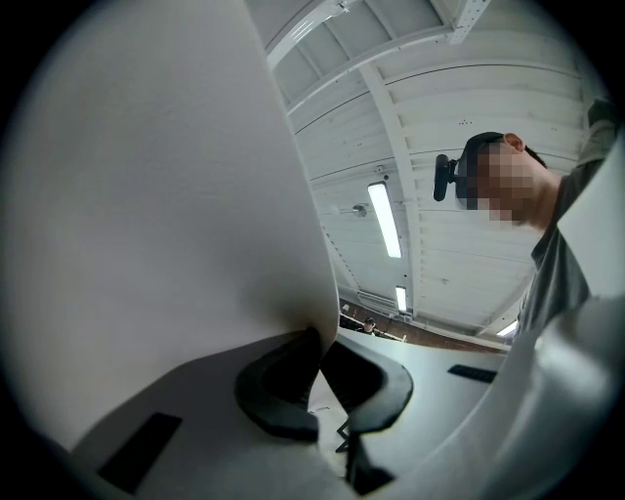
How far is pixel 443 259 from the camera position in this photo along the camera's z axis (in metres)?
1.66

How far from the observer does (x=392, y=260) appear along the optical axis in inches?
89.37

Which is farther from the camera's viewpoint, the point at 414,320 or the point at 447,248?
the point at 414,320

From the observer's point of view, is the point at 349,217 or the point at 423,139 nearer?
the point at 423,139

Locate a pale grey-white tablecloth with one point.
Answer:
[156, 195]

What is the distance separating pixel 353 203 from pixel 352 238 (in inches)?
27.50

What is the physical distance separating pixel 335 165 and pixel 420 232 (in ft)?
4.48

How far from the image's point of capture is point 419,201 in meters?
1.38

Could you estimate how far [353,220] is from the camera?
216.7 centimetres

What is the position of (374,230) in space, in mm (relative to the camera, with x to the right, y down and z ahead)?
(898, -305, 2072)

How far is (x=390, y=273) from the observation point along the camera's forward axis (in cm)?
253.8

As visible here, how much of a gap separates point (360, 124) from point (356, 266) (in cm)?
242.6

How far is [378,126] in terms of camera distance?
1.06 m

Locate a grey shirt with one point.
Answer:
[557, 283]

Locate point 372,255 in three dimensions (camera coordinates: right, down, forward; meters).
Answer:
(1.027, 0.066, 2.467)

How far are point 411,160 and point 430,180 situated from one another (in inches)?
10.67

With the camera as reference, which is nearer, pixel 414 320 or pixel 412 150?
pixel 412 150

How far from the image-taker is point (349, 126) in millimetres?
1196

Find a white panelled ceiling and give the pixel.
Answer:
(470, 106)

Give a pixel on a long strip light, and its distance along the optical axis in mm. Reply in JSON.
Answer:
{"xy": [383, 221], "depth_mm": 1519}

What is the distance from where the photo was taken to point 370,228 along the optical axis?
2075 millimetres
